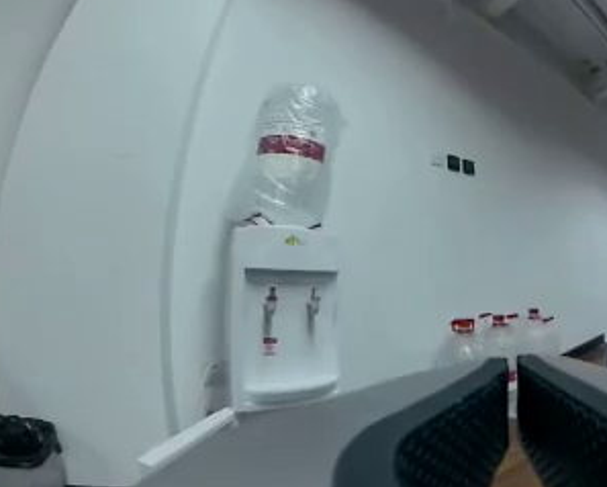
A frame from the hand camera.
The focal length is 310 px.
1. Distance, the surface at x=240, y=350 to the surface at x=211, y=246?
About 540 millimeters.
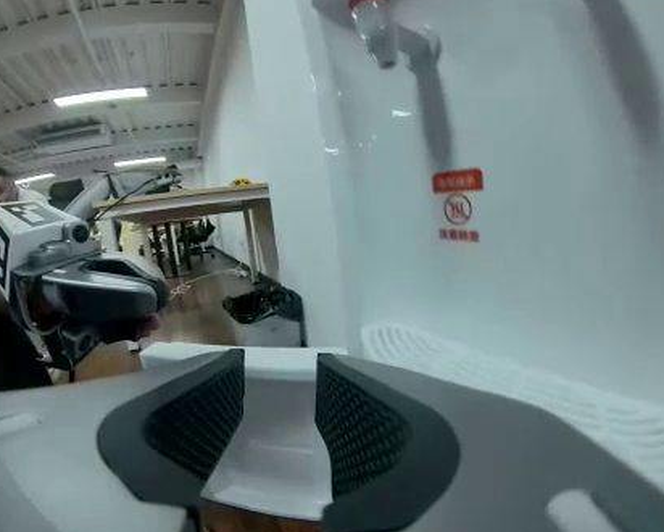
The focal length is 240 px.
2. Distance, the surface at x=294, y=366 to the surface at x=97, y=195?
About 1272 millimeters.
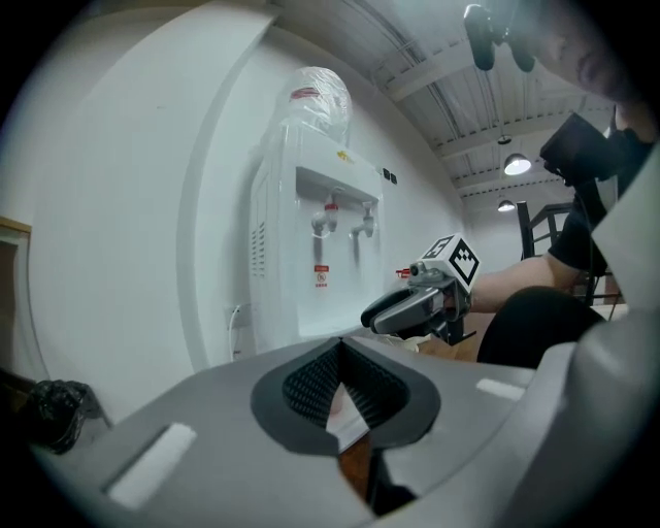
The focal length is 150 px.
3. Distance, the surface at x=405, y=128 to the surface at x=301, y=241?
About 2634 millimeters.
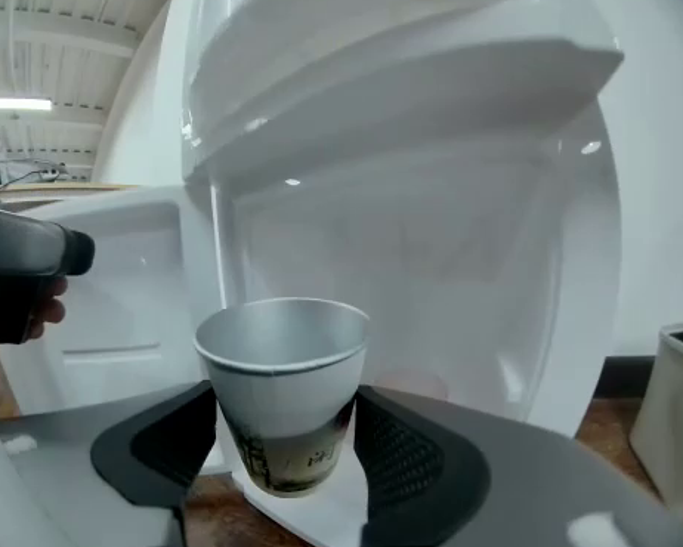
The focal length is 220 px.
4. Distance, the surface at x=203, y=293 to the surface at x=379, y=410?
About 187 millimeters.
